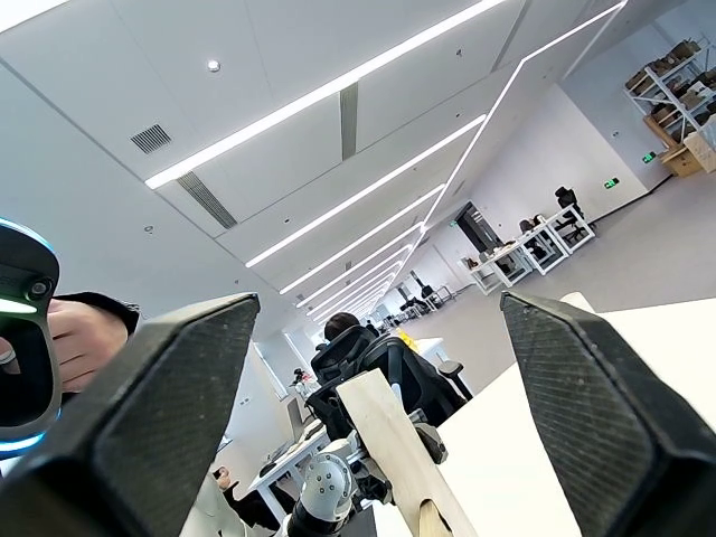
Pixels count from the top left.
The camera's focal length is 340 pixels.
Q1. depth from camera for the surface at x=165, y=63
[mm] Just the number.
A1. 1542

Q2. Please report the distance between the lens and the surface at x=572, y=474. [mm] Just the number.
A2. 72

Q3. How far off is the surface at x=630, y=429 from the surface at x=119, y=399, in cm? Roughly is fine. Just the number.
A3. 8

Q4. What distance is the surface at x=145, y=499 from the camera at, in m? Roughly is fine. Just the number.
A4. 0.05

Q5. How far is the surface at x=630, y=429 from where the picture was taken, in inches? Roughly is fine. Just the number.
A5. 2

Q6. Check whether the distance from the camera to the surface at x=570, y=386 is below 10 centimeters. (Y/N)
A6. Y.

